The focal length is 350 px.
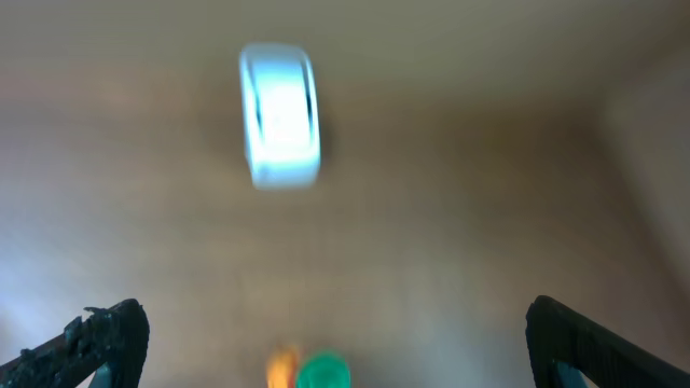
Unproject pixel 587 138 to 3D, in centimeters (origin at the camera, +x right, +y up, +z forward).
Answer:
(48.2, 11.3, 69.3)

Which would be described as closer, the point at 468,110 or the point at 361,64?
the point at 361,64

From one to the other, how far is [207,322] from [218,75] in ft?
1.098

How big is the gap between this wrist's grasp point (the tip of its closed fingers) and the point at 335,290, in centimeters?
34.3

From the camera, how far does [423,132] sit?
1.874ft

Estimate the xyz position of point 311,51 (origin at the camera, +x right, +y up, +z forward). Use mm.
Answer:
(-49, 204, 495)

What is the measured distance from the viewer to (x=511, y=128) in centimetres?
63.8

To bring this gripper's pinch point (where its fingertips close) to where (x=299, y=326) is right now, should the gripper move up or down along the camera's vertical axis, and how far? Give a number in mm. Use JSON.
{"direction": "down", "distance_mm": 116}

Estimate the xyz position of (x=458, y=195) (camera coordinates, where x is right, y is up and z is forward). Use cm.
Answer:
(17.5, -0.1, 54.1)

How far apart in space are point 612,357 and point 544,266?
0.543 metres

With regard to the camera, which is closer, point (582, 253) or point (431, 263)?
point (431, 263)

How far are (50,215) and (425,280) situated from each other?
445 mm

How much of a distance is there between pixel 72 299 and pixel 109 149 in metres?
0.174

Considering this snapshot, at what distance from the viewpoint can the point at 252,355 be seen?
14.77 inches

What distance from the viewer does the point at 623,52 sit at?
60.4 centimetres

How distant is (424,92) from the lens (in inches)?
23.95

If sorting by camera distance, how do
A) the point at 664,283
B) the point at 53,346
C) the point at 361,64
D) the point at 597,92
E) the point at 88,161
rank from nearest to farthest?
the point at 53,346 → the point at 88,161 → the point at 361,64 → the point at 664,283 → the point at 597,92

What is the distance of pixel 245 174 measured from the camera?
0.454 meters

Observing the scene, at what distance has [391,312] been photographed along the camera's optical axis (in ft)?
1.438

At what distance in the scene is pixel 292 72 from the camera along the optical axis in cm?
43.4

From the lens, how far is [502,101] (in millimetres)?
661

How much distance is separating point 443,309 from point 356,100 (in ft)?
1.101

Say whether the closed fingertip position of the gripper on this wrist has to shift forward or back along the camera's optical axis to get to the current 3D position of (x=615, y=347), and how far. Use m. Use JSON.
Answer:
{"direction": "back", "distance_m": 0.030}

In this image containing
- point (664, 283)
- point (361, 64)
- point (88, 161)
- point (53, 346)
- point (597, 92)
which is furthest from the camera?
point (597, 92)

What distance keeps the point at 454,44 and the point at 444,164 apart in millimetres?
181

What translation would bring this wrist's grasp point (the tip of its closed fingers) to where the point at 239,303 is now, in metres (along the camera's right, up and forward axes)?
(-0.118, -0.088, 0.296)

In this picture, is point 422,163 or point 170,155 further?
point 422,163
